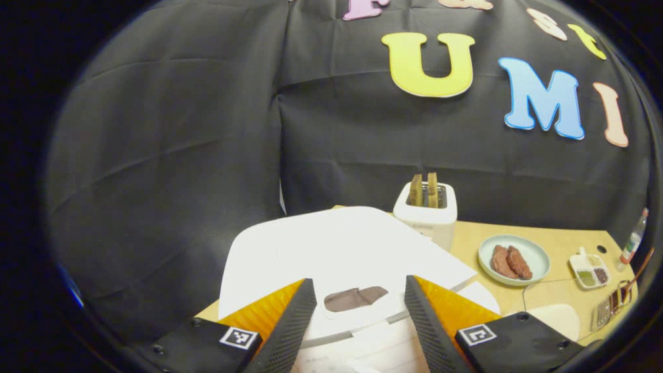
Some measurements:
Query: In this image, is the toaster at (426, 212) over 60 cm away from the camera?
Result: No
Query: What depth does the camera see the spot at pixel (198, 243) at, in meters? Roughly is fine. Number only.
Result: 0.71
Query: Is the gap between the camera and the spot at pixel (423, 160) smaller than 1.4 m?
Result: Yes
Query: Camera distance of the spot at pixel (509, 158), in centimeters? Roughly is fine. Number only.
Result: 52
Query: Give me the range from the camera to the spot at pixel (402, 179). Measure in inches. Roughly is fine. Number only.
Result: 30
